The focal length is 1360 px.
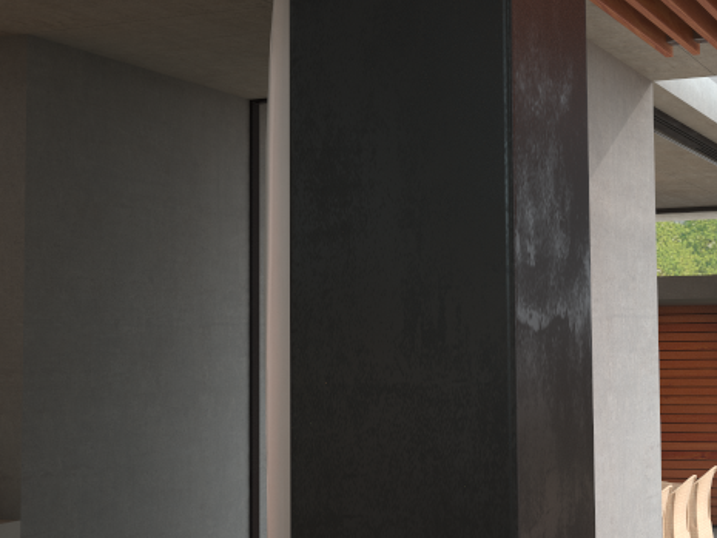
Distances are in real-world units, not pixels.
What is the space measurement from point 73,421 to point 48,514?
1.35 ft

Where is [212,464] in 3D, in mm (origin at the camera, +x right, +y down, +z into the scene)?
(-738, 1000, 7143)

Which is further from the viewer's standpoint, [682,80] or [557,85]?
[682,80]

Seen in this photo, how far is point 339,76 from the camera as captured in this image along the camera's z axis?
70 centimetres

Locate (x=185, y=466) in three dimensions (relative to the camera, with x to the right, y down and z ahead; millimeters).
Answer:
(-845, 977, 6940)

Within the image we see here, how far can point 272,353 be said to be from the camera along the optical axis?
446 centimetres

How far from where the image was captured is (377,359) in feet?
2.24

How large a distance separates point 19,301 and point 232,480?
6.01ft

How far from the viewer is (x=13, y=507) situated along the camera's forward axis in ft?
19.4

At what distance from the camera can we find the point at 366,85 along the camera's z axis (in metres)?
0.69

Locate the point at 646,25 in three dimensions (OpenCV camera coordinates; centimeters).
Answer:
(109, -93, 507)

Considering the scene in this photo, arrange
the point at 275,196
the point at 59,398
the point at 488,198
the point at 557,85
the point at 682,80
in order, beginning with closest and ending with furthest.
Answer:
1. the point at 488,198
2. the point at 557,85
3. the point at 275,196
4. the point at 59,398
5. the point at 682,80

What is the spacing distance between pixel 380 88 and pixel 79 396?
5725 millimetres

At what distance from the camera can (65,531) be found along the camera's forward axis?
20.1 ft

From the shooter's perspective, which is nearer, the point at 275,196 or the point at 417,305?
the point at 417,305

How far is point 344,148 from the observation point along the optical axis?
694 millimetres

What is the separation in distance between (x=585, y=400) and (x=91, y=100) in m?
5.84

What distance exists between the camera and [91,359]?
632cm

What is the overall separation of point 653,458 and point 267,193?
10.1ft

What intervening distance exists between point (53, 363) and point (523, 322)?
5619 mm

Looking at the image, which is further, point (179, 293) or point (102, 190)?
point (179, 293)

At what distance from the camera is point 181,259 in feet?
22.8

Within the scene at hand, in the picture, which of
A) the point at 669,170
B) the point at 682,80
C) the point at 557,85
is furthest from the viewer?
the point at 669,170
